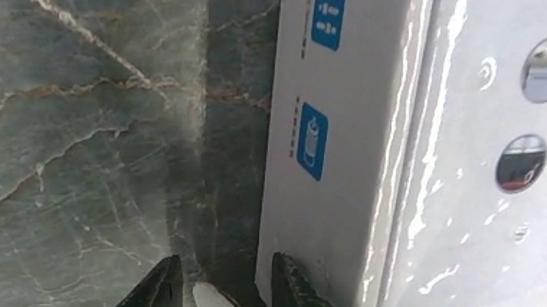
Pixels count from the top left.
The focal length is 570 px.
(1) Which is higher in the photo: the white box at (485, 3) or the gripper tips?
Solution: the white box at (485, 3)
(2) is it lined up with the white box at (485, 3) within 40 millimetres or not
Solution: nope
